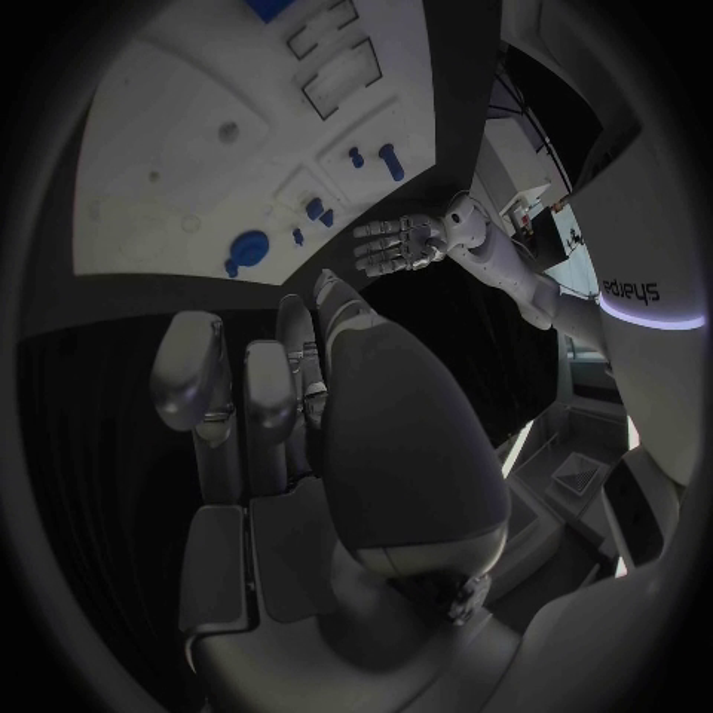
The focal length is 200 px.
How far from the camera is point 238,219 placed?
0.679 ft

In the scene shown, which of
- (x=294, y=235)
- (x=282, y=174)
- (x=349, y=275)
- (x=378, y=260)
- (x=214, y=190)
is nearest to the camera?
(x=214, y=190)

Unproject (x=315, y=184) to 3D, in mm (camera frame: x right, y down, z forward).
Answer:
(-49, -181, 226)

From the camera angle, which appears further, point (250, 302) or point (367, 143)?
point (250, 302)

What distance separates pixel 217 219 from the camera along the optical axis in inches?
7.29

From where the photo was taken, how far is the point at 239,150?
129 mm

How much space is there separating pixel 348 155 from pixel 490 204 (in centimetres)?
163.5

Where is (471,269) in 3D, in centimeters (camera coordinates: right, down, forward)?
(26.3, -15.2, 37.9)

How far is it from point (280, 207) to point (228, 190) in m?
0.08

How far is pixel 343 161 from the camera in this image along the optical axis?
20.7 cm

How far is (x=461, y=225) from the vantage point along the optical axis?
0.30m

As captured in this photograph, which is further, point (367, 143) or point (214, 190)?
point (367, 143)

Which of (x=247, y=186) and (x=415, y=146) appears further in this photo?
(x=415, y=146)

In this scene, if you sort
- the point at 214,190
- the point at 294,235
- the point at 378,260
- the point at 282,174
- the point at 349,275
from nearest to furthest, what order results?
the point at 214,190 < the point at 282,174 < the point at 294,235 < the point at 378,260 < the point at 349,275

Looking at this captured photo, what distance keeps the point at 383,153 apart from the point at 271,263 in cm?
24.3

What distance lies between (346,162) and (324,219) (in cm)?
8.6

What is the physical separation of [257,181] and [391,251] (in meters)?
0.25

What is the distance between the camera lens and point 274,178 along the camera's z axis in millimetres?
187

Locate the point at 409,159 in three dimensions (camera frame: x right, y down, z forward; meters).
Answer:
(0.088, -0.242, 0.244)

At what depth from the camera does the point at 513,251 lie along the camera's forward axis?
34.5cm

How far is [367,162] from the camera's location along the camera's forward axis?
0.731ft

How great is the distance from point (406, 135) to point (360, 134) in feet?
0.24

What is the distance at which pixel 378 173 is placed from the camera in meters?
0.25
